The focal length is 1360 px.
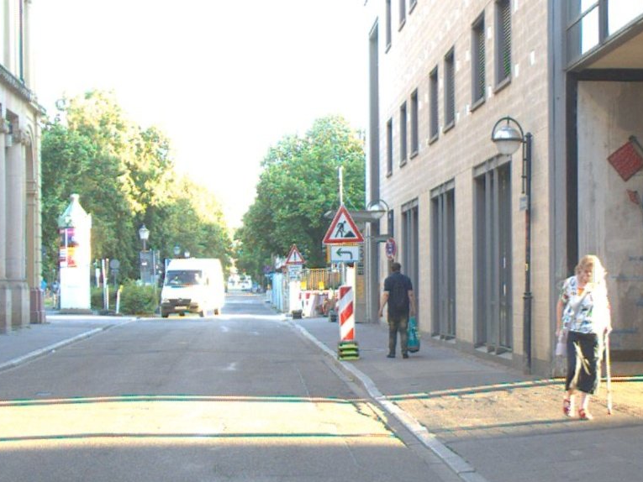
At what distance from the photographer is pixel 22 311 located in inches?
1666

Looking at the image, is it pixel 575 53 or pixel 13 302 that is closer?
pixel 575 53

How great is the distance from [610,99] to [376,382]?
533cm

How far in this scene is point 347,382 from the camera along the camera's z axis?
21811mm

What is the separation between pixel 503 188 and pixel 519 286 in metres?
3.13

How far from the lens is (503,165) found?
76.3 feet

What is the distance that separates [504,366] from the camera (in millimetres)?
22182

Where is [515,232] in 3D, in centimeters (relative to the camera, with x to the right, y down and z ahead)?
(316, -13, 2197)

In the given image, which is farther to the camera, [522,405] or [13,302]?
[13,302]

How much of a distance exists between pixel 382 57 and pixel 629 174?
80.8ft

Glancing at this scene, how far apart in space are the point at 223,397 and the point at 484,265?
28.1 feet

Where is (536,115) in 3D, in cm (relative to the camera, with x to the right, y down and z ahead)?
(325, -180, 2041)

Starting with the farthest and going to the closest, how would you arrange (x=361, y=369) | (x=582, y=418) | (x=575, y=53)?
(x=361, y=369) → (x=575, y=53) → (x=582, y=418)

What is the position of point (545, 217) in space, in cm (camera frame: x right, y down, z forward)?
(329, -34, 1975)

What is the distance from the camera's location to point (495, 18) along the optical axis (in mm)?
23634

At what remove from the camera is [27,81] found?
46.3 meters

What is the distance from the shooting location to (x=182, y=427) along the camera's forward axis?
47.6 ft

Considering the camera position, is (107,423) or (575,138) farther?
(575,138)

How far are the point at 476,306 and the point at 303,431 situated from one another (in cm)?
1191

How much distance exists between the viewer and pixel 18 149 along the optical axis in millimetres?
42589

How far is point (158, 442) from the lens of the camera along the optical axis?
1320cm

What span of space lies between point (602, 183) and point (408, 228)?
17.0m

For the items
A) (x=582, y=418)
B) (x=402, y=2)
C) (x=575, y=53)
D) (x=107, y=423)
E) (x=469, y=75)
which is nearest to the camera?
(x=582, y=418)
